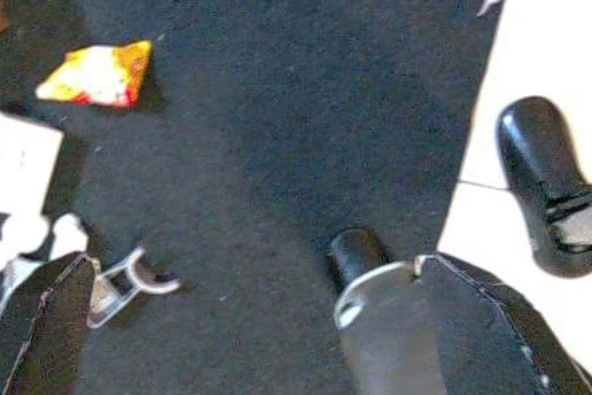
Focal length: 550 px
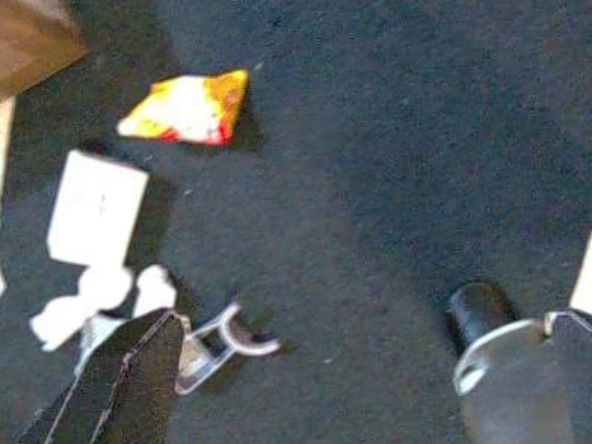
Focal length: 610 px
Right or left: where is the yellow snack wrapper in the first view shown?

Left

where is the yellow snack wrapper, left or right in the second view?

Left

